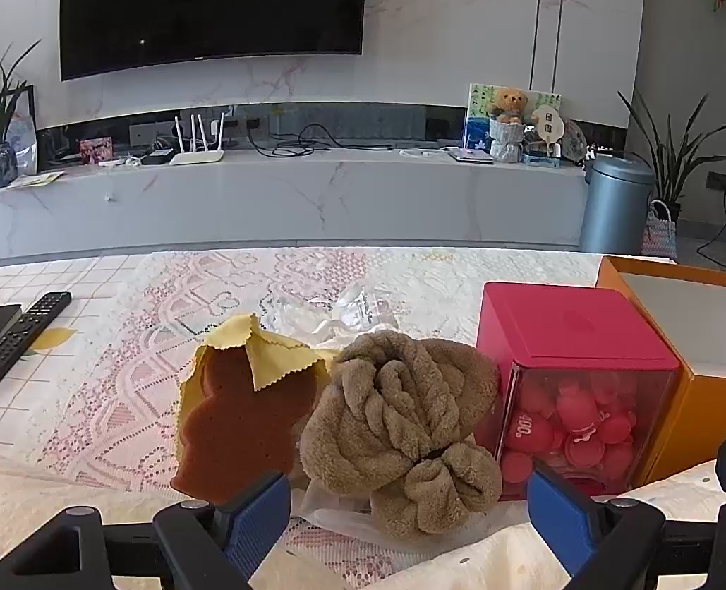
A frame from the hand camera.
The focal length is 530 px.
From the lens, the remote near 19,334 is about 21in away.
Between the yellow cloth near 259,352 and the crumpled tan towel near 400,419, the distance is 4in.
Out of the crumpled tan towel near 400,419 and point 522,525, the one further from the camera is the crumpled tan towel near 400,419.
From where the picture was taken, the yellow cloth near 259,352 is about 13in away.
